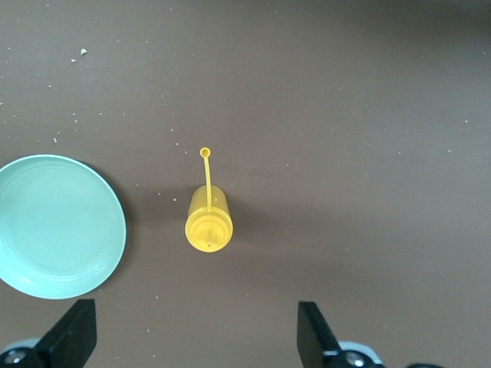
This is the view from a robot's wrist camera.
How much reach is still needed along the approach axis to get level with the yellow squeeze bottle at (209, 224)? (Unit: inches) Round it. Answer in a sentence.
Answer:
For the fingertips to be even with the yellow squeeze bottle at (209, 224), the arm must advance 7 in.
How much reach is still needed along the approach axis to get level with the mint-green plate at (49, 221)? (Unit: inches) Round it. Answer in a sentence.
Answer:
For the fingertips to be even with the mint-green plate at (49, 221), the arm must advance 12 in.
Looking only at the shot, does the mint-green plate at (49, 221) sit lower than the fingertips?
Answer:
No.
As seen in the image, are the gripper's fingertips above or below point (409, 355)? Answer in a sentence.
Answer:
The gripper's fingertips appear above point (409, 355) in the image.
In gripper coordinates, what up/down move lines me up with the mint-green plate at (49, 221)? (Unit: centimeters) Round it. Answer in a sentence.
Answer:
The up/down offset of the mint-green plate at (49, 221) from the tool axis, in the gripper frame, is 3 cm down.
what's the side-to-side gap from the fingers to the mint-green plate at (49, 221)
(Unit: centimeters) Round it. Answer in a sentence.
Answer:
The sideways correction needed to align the end effector with the mint-green plate at (49, 221) is 23 cm left.
